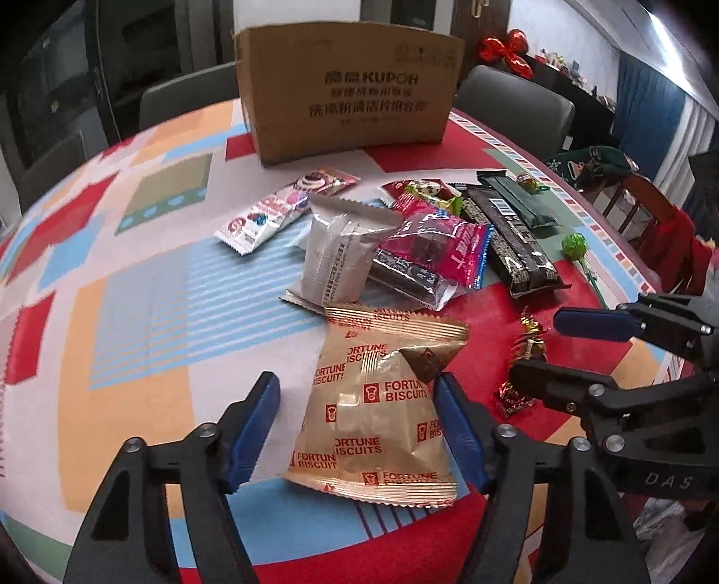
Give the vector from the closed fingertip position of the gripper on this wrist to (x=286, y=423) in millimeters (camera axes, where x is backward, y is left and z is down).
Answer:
(16, 31, 19)

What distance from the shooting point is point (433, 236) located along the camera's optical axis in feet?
0.518

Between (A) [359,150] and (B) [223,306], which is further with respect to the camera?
(A) [359,150]

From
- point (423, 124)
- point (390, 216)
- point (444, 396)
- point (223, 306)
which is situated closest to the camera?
point (444, 396)

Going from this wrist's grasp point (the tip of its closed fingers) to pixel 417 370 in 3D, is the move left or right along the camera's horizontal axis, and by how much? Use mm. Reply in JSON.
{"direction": "right", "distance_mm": 24}

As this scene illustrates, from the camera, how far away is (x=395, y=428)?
0.281 ft

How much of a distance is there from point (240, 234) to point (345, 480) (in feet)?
0.529

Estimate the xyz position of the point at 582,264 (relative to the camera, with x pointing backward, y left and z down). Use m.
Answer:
(-0.177, -0.195, -0.035)

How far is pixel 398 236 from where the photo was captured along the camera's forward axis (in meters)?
0.165

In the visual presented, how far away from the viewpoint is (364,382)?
0.097 m

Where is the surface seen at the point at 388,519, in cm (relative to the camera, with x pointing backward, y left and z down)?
(-9.0, -1.3, 9.0)

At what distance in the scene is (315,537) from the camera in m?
0.084

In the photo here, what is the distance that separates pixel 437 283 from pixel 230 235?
140mm

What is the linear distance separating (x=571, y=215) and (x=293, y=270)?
0.310 metres

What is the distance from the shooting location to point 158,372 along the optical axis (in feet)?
0.400

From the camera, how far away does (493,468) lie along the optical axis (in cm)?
6.1

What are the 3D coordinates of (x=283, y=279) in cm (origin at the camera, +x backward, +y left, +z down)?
(-16.2, 4.4, -1.6)

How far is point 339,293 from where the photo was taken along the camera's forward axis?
0.437 feet

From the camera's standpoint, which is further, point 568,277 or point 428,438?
point 568,277

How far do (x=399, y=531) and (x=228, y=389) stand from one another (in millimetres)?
103

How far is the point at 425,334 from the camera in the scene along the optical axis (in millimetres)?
105

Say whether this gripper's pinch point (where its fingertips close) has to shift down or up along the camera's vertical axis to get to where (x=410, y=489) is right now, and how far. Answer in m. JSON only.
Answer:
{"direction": "down", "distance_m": 0.029}

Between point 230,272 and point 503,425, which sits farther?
point 230,272

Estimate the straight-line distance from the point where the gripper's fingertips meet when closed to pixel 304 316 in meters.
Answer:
0.043

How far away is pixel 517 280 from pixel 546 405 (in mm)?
87

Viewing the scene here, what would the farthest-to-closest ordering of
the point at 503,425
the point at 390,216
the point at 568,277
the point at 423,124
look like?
1. the point at 423,124
2. the point at 568,277
3. the point at 390,216
4. the point at 503,425

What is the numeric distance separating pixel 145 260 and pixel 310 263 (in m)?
0.148
